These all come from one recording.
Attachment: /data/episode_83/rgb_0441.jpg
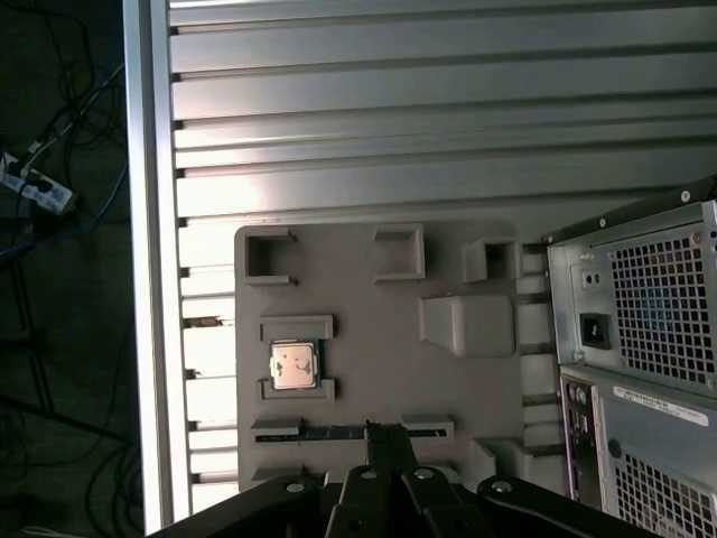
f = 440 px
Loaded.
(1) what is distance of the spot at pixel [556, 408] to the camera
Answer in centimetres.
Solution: About 34.6 cm from the camera.
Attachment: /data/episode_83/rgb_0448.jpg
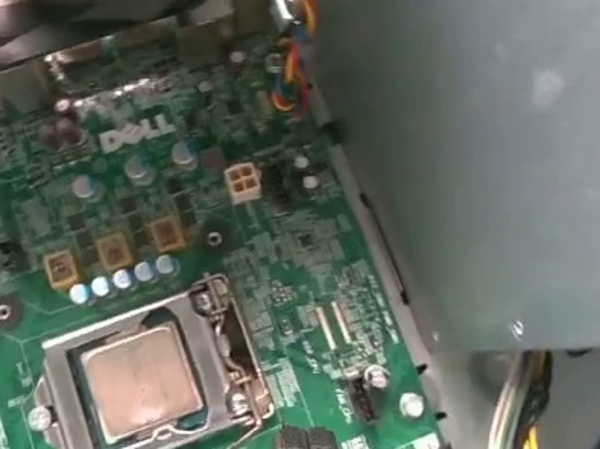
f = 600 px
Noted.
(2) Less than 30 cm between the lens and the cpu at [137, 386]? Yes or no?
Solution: yes
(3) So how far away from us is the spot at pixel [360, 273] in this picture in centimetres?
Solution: The camera is 21.1 cm from the spot at pixel [360, 273].
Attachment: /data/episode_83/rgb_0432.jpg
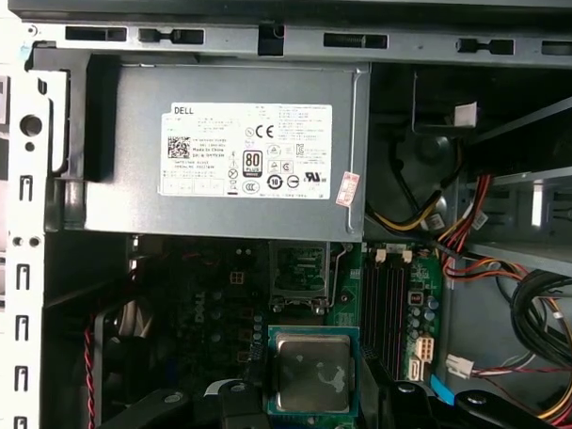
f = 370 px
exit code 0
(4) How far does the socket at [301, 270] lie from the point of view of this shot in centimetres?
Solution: Around 30.9 cm.
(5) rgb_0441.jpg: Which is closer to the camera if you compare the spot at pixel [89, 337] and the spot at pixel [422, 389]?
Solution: The spot at pixel [422, 389] is closer to the camera.
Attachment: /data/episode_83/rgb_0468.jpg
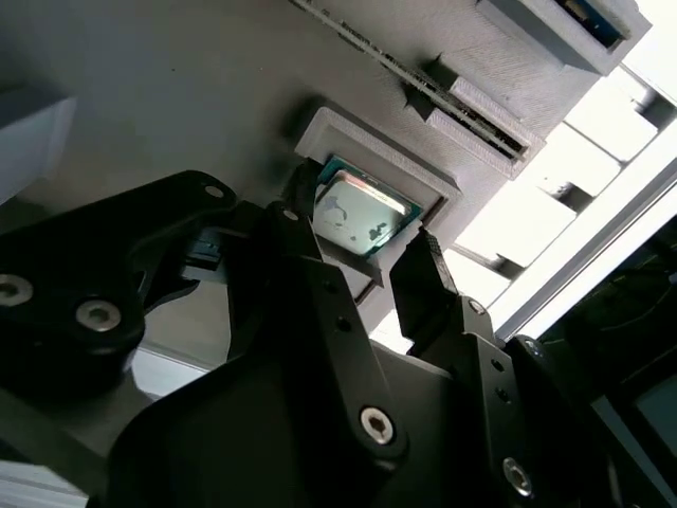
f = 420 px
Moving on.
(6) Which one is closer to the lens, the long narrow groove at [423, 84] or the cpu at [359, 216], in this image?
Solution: Closer: the long narrow groove
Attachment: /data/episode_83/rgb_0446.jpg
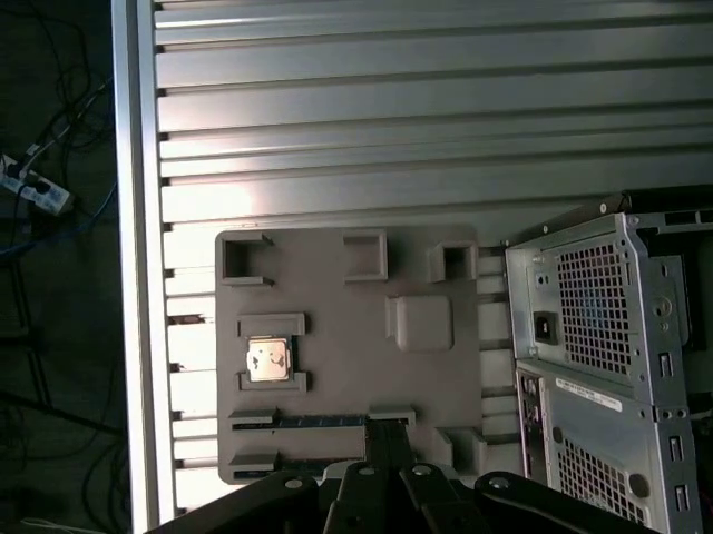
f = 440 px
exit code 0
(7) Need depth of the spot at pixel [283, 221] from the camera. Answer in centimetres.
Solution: Looks like 37.8 cm.
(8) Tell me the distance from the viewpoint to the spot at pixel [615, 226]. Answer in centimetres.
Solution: The camera is 22.7 cm from the spot at pixel [615, 226].
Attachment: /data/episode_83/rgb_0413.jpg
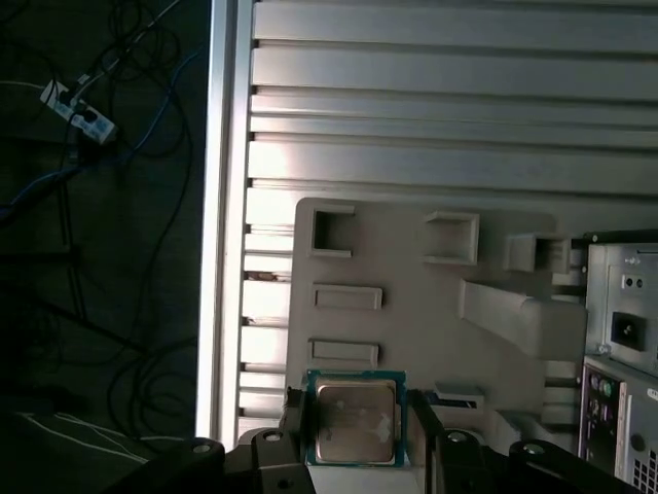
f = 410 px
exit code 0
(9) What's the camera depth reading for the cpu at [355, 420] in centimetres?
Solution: It's 15.1 cm away.
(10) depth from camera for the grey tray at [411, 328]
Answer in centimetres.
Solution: I'd say 34.1 cm.
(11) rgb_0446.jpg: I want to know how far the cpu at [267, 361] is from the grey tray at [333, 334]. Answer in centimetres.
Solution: approx 5.7 cm
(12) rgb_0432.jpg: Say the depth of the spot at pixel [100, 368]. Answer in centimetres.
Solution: That's 17.1 cm.
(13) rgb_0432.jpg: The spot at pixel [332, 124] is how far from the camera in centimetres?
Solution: The spot at pixel [332, 124] sits about 16.8 cm away.
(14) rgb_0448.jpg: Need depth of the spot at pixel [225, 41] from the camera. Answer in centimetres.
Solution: The depth is 21.0 cm.
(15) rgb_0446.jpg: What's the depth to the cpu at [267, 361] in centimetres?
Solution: Estimated at 35.0 cm.
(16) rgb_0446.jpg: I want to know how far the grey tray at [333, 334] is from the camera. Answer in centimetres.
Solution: I'd estimate 36.5 cm.
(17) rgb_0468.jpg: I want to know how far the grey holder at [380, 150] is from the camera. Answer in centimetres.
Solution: Looks like 13.8 cm.
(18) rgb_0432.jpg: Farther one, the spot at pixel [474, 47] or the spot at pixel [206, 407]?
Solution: the spot at pixel [474, 47]
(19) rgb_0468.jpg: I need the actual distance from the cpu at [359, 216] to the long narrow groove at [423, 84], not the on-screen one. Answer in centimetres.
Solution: Roughly 4.8 cm.
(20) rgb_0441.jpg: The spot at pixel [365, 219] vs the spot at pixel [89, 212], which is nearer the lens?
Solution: The spot at pixel [365, 219] is nearer.
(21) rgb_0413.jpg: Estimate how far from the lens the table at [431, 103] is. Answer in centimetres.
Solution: The depth is 34.5 cm.
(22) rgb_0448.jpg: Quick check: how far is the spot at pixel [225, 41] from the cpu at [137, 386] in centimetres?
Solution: Around 12.1 cm.
